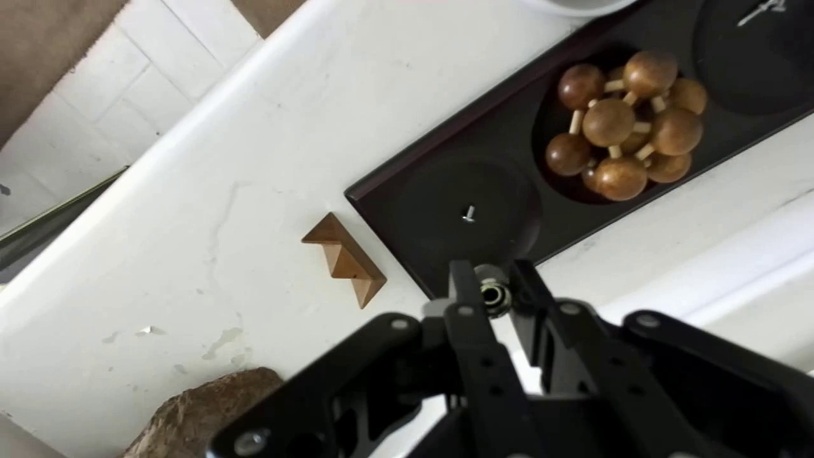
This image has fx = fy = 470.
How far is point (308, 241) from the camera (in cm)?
29.0
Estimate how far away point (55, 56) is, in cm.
144.5
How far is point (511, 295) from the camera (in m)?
0.16
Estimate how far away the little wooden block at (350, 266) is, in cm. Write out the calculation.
Real size ≈ 6.1 cm
Opposite edges: (316, 225), (374, 295)
Size in pixels = √((374 − 316)² + (295 − 225)²) = 91 px
Distance = focal length × real size ÷ size in pixels = 470 × 6.1 ÷ 91 = 31.5 cm
